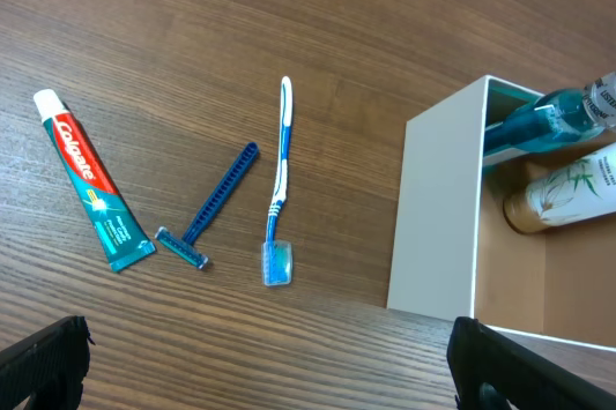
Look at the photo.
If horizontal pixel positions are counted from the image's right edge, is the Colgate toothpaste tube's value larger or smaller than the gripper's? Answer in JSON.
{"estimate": "larger"}
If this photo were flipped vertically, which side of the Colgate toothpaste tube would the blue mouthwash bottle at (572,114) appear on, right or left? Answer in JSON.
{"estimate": "right"}
